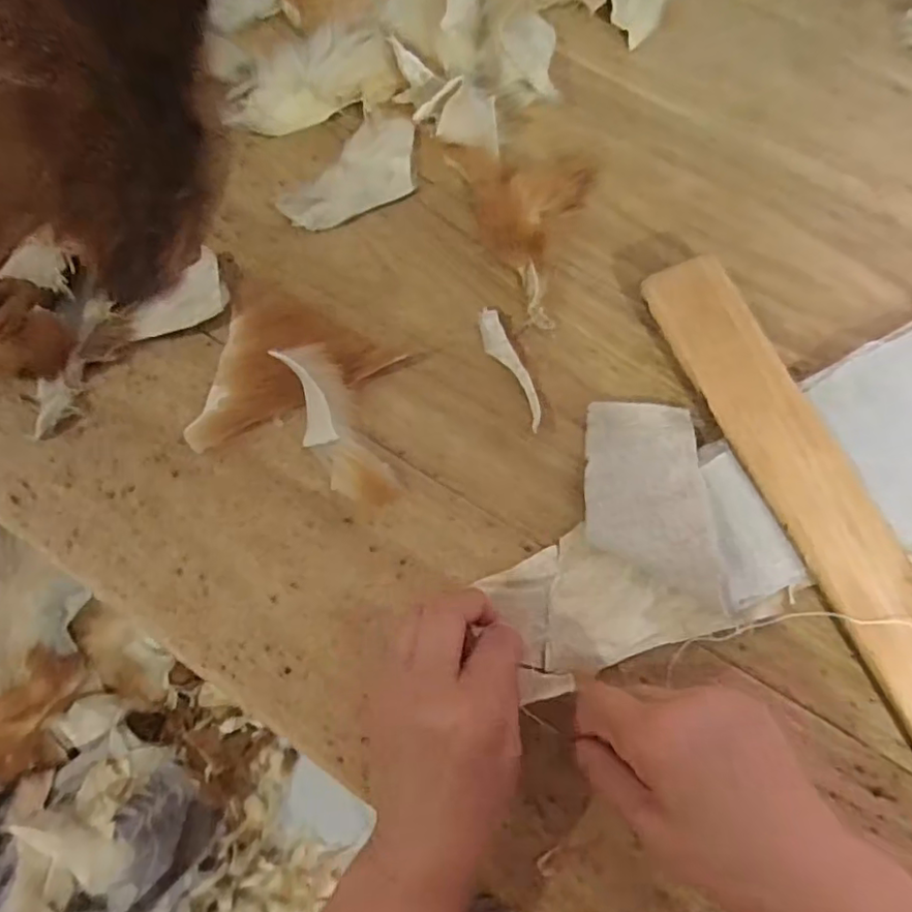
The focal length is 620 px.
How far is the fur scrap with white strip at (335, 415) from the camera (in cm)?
35.8
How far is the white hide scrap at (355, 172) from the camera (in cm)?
40.5
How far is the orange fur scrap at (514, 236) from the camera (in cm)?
39.2
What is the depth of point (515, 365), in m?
0.370
